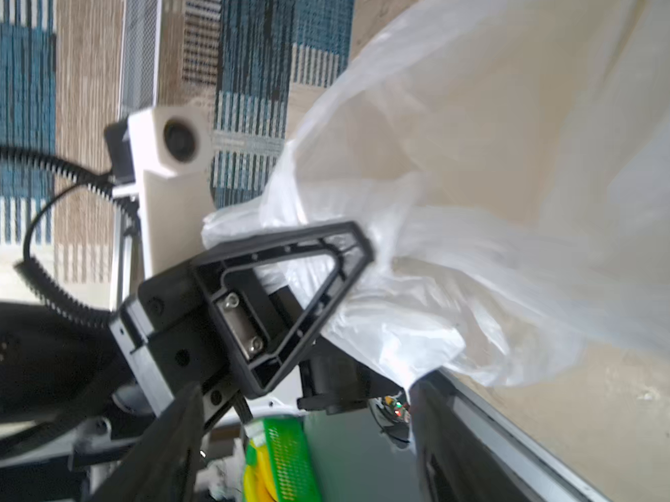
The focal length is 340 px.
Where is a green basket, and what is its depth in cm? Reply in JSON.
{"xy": [291, 447], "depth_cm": 75.1}
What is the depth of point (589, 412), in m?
0.27
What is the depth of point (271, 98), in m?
0.69
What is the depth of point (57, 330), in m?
0.17
